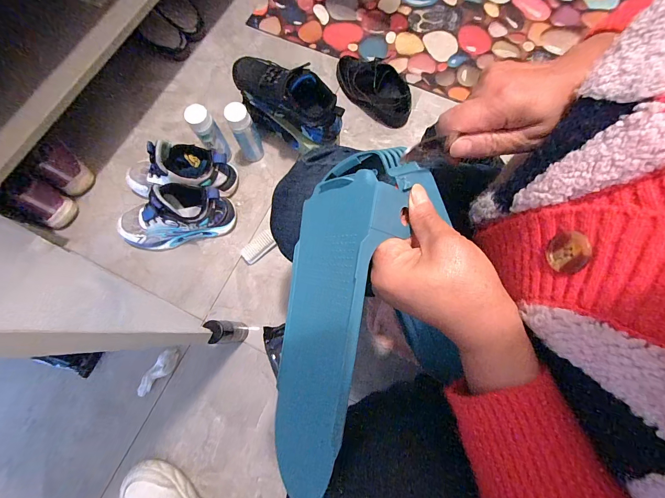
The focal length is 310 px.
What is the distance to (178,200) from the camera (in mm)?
670

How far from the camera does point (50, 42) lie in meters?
0.609

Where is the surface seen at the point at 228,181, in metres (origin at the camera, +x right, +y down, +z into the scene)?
(-0.232, -0.151, 0.686)

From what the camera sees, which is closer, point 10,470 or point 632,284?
point 632,284

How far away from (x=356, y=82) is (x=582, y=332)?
72.7 centimetres

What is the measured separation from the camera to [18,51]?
0.582m

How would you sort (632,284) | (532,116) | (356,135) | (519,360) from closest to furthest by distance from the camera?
(632,284), (519,360), (532,116), (356,135)

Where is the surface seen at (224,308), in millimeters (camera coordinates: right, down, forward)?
(-227, 127, 652)

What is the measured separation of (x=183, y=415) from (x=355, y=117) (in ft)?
2.470

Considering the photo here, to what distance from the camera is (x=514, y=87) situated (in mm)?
215

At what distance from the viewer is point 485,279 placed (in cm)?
18.5

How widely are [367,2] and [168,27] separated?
535mm

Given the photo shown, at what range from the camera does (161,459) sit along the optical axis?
57.8 centimetres

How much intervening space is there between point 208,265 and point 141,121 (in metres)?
0.427

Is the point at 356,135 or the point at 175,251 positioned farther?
the point at 356,135

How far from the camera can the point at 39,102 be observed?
0.584 meters

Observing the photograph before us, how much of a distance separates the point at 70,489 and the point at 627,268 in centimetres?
90.4

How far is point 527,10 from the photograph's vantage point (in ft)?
2.772

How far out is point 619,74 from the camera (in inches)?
7.00

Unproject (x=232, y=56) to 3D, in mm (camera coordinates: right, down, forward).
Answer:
(-269, -519, 833)

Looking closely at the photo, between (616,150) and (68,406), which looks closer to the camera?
(616,150)

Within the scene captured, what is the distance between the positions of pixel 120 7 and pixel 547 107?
822 mm

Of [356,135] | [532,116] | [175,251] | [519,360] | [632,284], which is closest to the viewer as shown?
[632,284]
